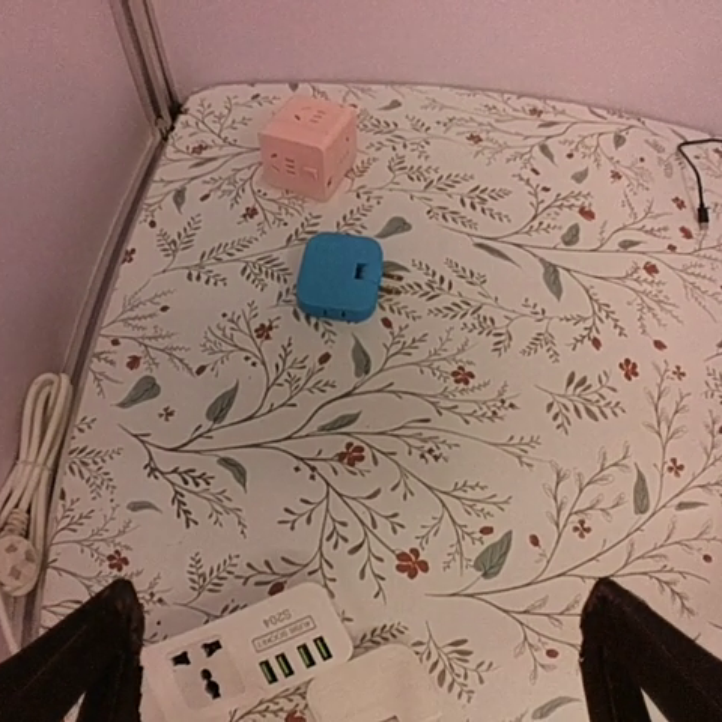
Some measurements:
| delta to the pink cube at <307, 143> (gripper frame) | left by 4.0 centimetres, up by 7.8 centimetres and forward by 32.8 centimetres |
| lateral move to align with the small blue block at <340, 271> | left by 1.5 centimetres |
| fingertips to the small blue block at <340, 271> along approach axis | 28.5 centimetres |
